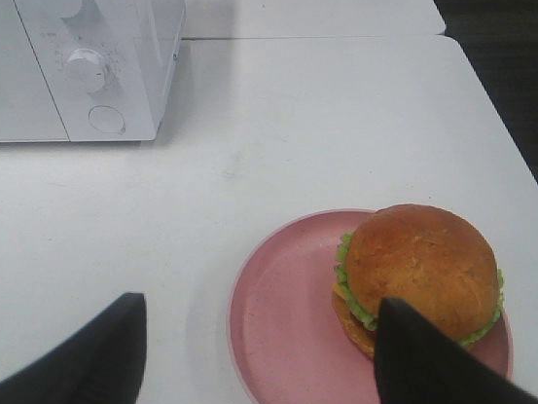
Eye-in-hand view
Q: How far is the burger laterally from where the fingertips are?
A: right: 0.101 m
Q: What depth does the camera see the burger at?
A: 0.311 m
